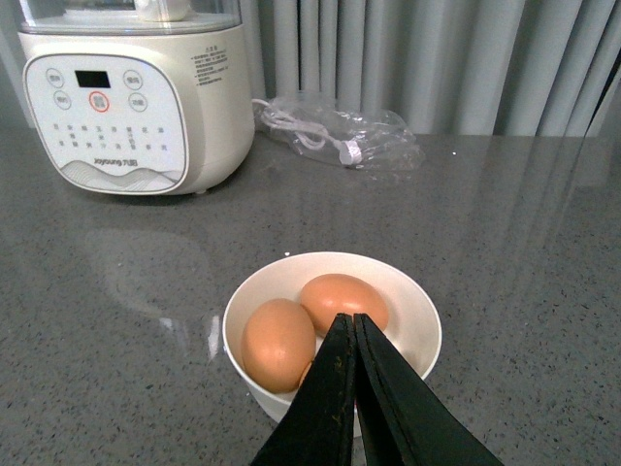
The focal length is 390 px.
How much farther into the scene does the surface at (193, 186) lie than the white bowl at pixel (412, 306), in centimeters?
It's 17.4 cm farther away.

If I'm looking through this camera, how far away is the surface at (221, 164), in centimeters?
The camera is 40.7 cm from the surface at (221, 164).

Which is at a greater distance from the camera, the surface at (269, 272) or the surface at (346, 209)?
It's the surface at (346, 209).

The surface at (443, 328) is less than 39 cm from camera, true? Yes or no?
Yes

